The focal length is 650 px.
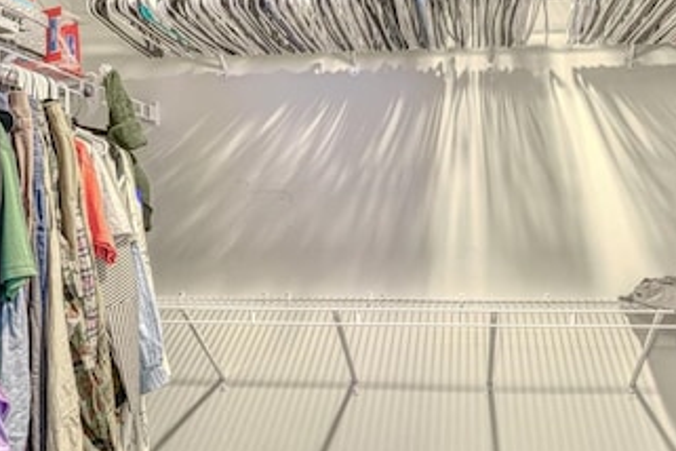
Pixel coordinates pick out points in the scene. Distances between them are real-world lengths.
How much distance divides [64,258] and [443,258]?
1.08 metres

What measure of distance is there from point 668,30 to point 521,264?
0.79 meters

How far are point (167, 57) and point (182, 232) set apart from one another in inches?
22.4

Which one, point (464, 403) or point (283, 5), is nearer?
point (283, 5)

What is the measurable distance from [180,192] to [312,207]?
448 millimetres

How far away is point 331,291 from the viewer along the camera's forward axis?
2.12 meters

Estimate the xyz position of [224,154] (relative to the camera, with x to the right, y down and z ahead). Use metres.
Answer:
(-0.36, -0.23, 2.20)

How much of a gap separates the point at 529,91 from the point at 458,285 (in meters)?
0.65

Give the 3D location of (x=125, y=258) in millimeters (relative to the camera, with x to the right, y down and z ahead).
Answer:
(-509, 81, 1676)

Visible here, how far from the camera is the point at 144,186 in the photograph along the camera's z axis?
188 centimetres

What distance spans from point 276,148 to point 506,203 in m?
0.76

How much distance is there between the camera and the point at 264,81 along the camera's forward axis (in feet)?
7.09

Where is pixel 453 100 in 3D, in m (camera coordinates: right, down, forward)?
(0.37, -0.40, 2.01)

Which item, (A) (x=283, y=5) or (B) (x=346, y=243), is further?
(B) (x=346, y=243)

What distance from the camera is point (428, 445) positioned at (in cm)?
205

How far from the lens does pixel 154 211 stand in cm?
225

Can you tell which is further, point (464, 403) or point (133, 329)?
point (464, 403)

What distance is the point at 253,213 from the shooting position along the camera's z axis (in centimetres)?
218

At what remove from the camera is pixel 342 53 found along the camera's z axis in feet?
6.82

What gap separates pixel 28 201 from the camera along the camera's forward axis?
4.46 ft

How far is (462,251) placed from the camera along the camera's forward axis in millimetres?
2013
